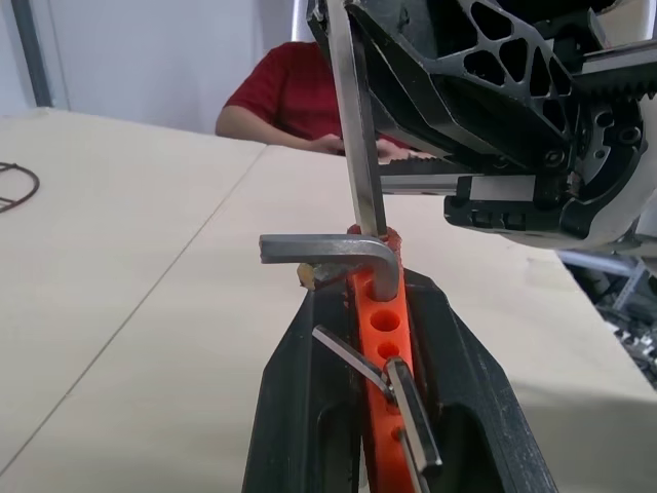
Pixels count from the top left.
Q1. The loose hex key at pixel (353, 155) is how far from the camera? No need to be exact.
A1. about 73 mm

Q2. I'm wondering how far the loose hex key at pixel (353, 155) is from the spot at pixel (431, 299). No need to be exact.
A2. about 31 mm

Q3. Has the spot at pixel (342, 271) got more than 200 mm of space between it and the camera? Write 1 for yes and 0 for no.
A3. 0

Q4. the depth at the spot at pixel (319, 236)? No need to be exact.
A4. about 69 mm

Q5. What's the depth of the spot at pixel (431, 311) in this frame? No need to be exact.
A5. about 74 mm

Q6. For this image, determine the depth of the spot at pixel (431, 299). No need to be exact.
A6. about 77 mm

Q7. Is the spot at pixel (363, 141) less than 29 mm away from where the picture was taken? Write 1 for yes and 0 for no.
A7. 0

